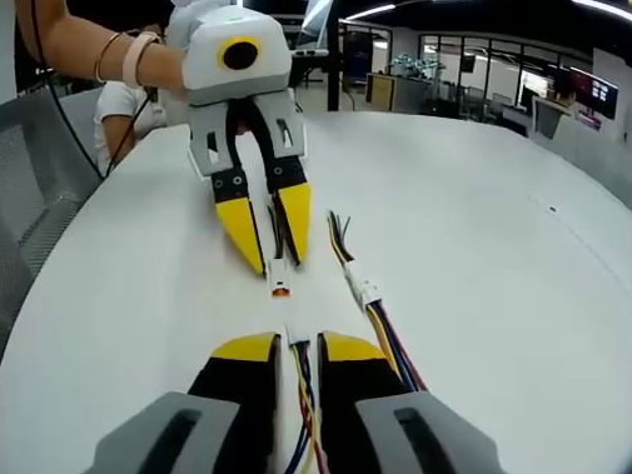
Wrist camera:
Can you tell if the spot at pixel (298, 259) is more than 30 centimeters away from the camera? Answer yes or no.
no
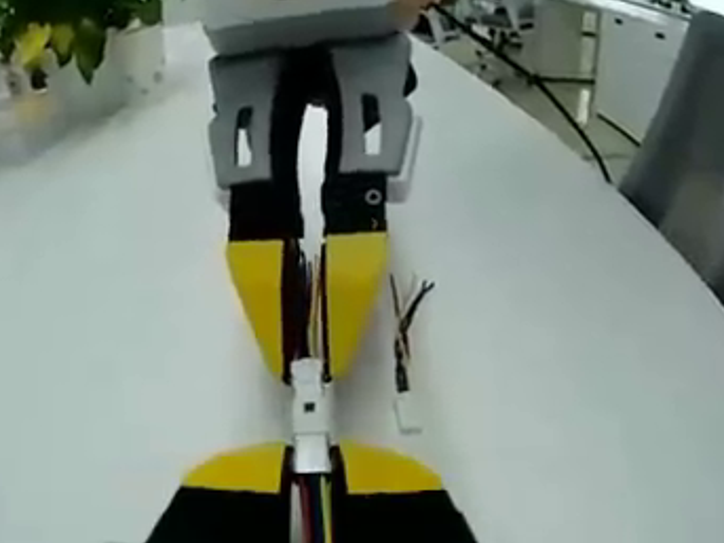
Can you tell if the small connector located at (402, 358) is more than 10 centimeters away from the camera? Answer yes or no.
yes
